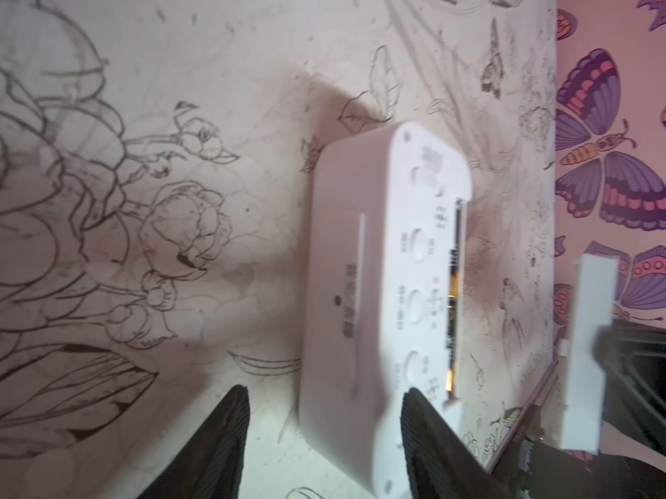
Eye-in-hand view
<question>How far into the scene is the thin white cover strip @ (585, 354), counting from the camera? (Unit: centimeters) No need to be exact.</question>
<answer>roughly 15 centimeters</answer>
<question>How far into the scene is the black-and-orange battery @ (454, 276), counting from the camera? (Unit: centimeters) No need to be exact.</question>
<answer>roughly 14 centimeters</answer>
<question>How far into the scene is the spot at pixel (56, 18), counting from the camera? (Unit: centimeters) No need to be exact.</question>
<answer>roughly 7 centimeters</answer>
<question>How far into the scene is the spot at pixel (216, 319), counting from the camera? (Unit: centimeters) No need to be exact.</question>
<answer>roughly 10 centimeters</answer>
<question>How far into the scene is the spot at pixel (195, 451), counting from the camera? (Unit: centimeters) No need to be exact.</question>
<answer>roughly 6 centimeters</answer>
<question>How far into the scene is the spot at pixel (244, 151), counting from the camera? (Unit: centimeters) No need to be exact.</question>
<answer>roughly 11 centimeters</answer>
